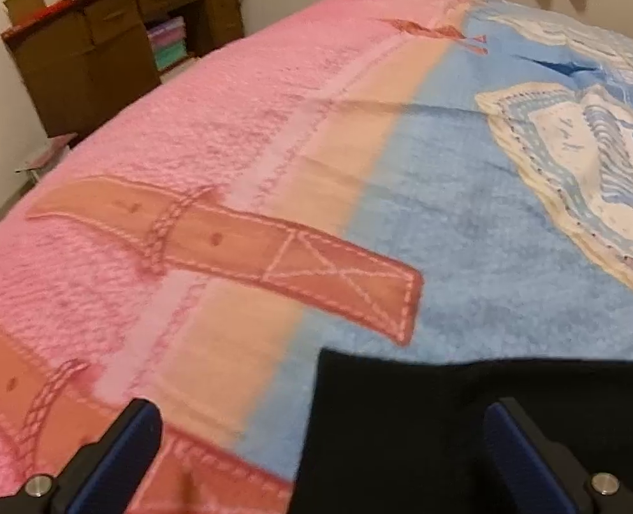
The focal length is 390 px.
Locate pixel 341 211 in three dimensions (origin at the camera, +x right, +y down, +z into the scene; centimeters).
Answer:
(1.4, -2.5, 21.0)

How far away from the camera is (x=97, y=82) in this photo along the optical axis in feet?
4.017

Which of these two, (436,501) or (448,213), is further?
(448,213)

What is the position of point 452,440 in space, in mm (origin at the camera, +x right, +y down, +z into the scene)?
(49, 65, 123)

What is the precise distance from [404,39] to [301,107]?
0.243 meters

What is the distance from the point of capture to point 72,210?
0.211 meters

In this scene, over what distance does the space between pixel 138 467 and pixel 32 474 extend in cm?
8.8

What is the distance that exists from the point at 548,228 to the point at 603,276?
1.77 inches

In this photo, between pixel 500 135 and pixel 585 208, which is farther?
pixel 500 135

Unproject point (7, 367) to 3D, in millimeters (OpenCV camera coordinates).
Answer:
(-158, 52, 147)

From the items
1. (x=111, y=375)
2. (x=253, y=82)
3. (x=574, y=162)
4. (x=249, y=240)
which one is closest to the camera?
(x=111, y=375)

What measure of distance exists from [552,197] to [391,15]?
19.88 inches

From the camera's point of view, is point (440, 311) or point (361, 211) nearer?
point (440, 311)

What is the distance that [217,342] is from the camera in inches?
6.31

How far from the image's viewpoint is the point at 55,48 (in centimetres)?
113.2

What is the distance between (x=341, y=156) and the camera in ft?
0.778

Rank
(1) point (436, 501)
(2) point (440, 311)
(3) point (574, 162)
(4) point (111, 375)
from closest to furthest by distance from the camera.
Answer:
(1) point (436, 501) < (4) point (111, 375) < (2) point (440, 311) < (3) point (574, 162)

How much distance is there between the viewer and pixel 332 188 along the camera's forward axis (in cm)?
22.0

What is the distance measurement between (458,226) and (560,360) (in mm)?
95

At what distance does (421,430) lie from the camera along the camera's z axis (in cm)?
12.7

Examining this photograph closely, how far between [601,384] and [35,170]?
71.06 inches

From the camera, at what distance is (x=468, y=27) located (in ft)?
1.831

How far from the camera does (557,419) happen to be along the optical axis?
0.400 ft
